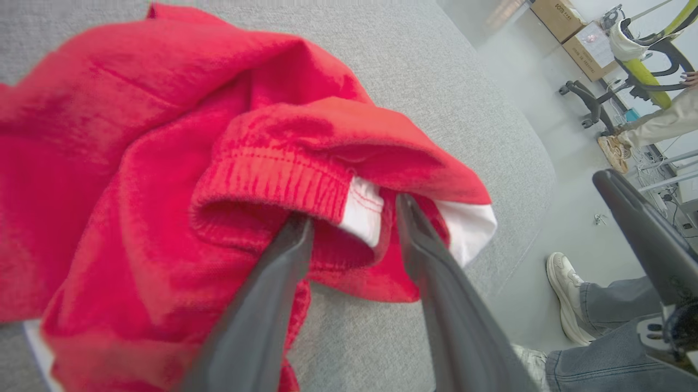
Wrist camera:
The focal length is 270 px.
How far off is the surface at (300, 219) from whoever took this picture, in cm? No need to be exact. Approximately 9 cm.
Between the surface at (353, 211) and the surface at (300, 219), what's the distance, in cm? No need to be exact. Approximately 2 cm.
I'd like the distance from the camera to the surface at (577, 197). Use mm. Approximately 1213 mm.
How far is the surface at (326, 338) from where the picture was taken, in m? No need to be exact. Approximately 0.13 m.
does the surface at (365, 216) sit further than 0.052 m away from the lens Yes.
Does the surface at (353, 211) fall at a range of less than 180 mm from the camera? Yes.
